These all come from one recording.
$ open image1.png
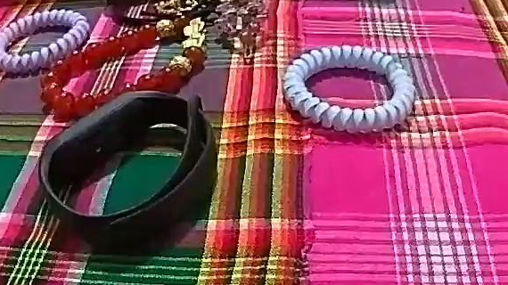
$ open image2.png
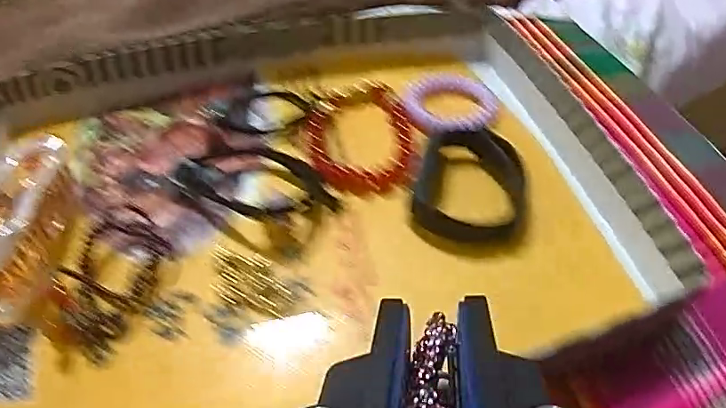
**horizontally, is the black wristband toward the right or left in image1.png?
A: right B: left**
B

